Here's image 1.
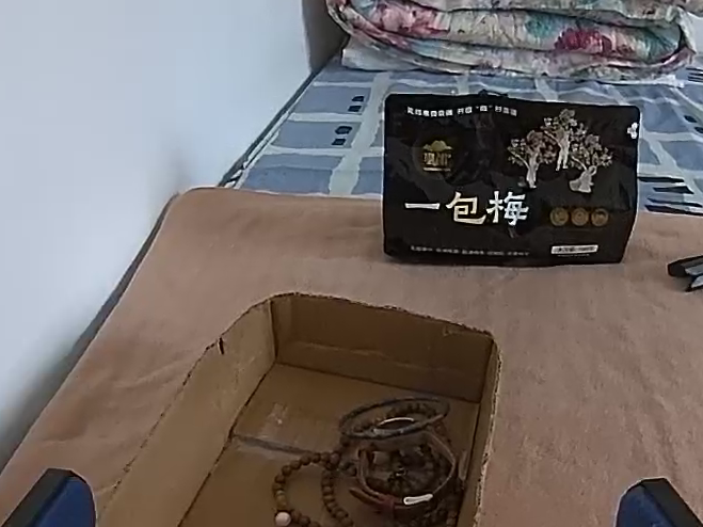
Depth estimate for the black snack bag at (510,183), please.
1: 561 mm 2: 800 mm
1
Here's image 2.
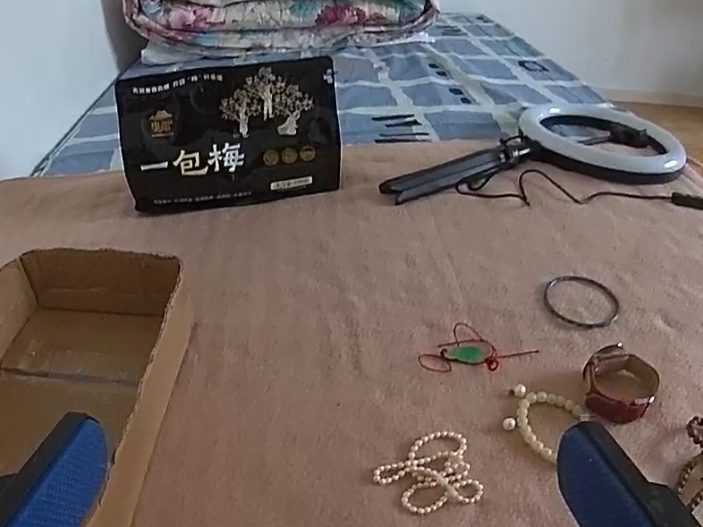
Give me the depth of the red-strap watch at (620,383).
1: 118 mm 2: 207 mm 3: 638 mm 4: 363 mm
4
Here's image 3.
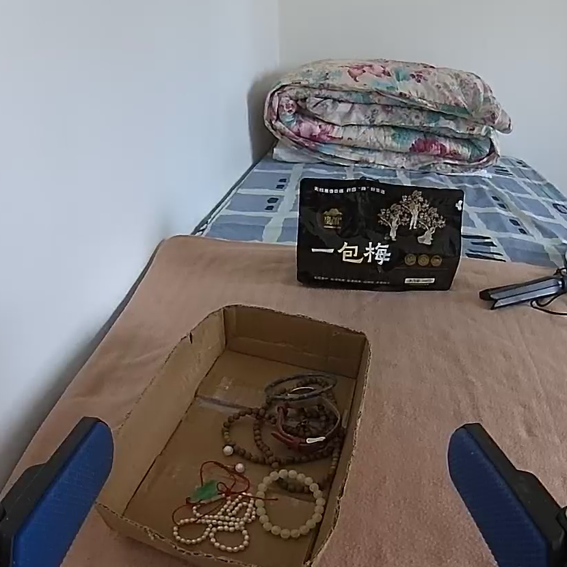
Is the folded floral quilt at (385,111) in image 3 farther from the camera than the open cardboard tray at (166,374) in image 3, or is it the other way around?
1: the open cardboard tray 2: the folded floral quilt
2
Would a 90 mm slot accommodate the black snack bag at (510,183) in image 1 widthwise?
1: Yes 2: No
2
